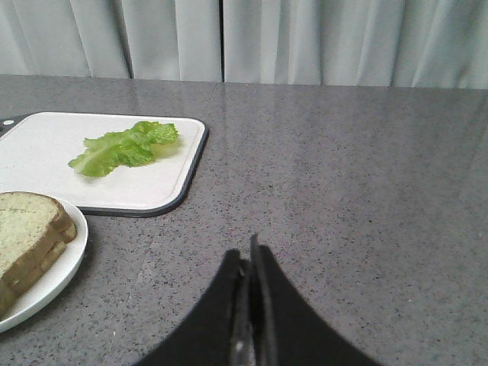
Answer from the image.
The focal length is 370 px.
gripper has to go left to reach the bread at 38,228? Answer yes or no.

Yes.

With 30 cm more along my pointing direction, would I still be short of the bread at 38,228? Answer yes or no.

No.

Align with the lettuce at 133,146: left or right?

Left.

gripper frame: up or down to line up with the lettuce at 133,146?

Down.

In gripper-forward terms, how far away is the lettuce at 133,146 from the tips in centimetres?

40.2 cm.

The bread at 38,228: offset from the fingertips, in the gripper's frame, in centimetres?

19.8 cm to the left / 10.4 cm down / 22.0 cm forward.

